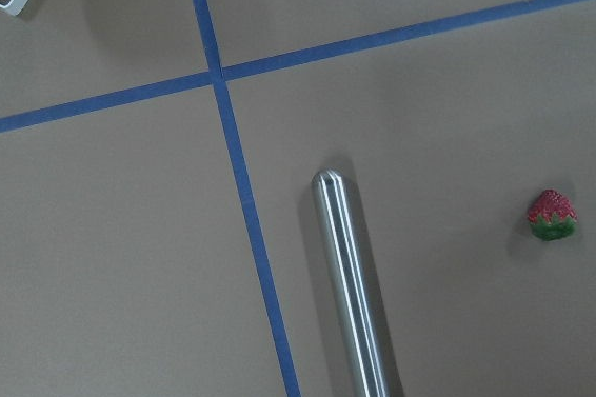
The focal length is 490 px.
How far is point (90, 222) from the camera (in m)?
0.352
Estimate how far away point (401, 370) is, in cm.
36.6
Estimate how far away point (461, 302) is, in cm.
36.6
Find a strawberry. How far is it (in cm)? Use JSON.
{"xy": [553, 217], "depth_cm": 34.1}
